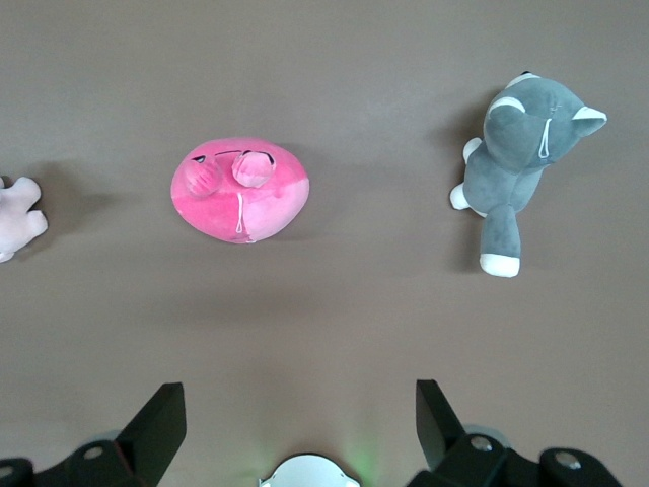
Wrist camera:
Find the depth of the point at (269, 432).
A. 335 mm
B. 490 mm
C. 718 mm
C.

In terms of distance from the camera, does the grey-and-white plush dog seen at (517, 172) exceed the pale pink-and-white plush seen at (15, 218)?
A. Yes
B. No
B.

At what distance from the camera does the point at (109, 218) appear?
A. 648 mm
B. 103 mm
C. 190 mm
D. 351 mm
A.

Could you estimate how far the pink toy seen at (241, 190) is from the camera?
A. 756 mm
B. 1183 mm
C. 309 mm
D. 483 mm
D.

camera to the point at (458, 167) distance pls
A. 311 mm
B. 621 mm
B.

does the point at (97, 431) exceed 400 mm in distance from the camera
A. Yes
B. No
A.

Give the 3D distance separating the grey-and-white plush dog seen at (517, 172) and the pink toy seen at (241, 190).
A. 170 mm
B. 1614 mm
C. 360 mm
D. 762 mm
C.

